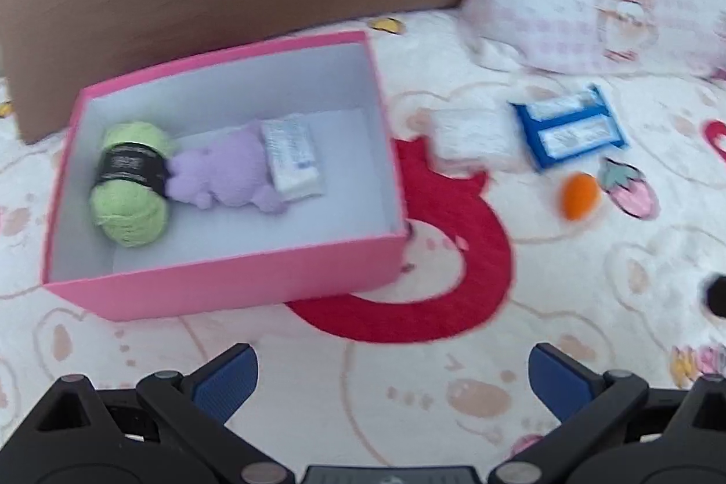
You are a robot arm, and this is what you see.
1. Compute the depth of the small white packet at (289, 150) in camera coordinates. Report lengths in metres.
The camera is 0.403 metres from the small white packet at (289, 150).
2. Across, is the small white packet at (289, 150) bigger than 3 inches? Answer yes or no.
No
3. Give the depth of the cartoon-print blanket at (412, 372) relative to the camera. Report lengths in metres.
It's roughly 0.348 metres from the lens.
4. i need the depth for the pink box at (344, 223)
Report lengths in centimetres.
Approximately 40.0 centimetres.
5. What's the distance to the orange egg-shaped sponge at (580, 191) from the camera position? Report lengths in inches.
Around 15.7 inches.
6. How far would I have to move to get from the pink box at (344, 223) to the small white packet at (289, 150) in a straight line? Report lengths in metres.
Somewhere around 0.090 metres.
